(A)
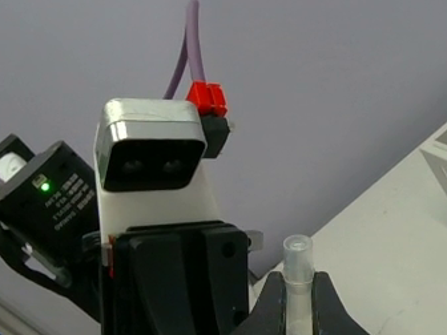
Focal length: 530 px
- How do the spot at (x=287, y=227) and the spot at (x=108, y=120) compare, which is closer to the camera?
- the spot at (x=108, y=120)
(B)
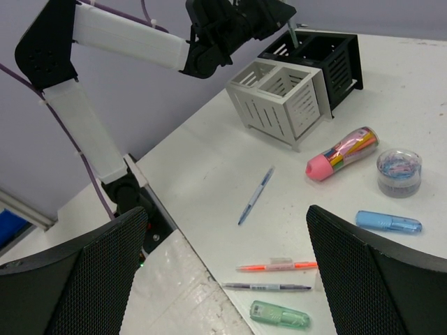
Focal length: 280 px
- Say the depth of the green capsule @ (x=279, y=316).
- around 0.381 m
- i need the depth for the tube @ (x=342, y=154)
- around 0.476 m
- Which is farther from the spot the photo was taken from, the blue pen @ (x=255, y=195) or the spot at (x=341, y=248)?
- the blue pen @ (x=255, y=195)
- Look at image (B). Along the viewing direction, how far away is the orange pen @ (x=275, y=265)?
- around 0.433 m
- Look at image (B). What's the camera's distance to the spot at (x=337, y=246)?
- around 0.107 m
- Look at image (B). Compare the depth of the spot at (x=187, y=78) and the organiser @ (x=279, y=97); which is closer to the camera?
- the organiser @ (x=279, y=97)
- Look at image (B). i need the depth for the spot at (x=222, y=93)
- around 0.860 m
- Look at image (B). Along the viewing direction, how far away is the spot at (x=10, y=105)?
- around 0.639 m
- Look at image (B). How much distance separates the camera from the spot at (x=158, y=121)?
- around 0.851 m
